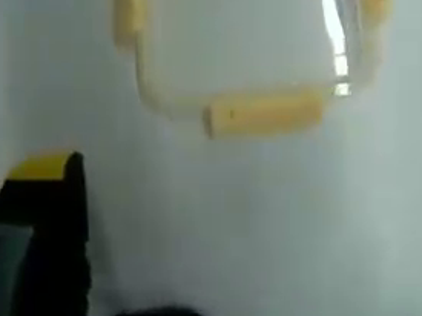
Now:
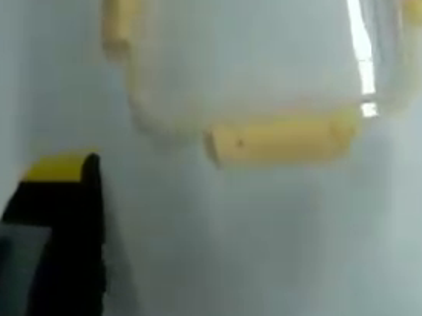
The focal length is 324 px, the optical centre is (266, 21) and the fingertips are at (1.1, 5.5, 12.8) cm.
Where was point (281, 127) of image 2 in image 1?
[267, 102]
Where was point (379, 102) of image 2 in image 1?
[351, 83]
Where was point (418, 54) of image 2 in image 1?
[378, 46]
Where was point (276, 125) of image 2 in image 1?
[263, 100]
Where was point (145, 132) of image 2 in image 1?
[152, 110]
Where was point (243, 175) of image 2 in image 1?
[234, 143]
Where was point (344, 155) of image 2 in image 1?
[320, 127]
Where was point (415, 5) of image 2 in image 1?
[376, 5]
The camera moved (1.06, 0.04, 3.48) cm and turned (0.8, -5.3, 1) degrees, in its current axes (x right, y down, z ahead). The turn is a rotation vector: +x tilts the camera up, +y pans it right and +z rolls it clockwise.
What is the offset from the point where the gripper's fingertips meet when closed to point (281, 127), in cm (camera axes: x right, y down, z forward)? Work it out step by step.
Match in image 1: (267, 102)
Lens distortion: small
Corrected for the turn = (267, 102) rotated by (-0.8, 5.3, -1) degrees = (299, 107)
Parallax in y = 107 - 127 = -20 px
Pixels from centre = 107 - 21 = 86 px
Depth = (focal length * move down - pixels from centre * move ahead) / parallax = (324 * 0.04 - 86 * 3.48) / (-20) = (12.96 - 299.28) / (-20) = -286.32 / (-20) = 14.3 cm
Right of the camera = (x - centre x) * depth / focal length = (281 - 266) * 14.3 / 324 = 0.7 cm
Down from the camera = (y - centre y) * depth / focal length = (127 - 21) * 14.3 / 324 = 4.7 cm
From the fingertips = (right, down, depth) - fingertips = (0.7, 4.7, 14.3) - (1.1, 5.5, 12.8) = (-0.4, -0.8, 1.5) cm
Between the fingers? no
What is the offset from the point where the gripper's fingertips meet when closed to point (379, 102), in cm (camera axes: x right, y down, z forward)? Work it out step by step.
Match in image 1: (351, 83)
Lens distortion: too large to triangulate
Estimated depth ≈ 15.0 cm
Right of the camera ≈ 5.6 cm
Down from the camera ≈ 4.0 cm
From the fingertips = (right, down, depth) - fingertips = (5.6, 4.0, 15.0) - (1.1, 5.5, 12.8) = (4.5, -1.5, 2.2) cm
Between the fingers? no
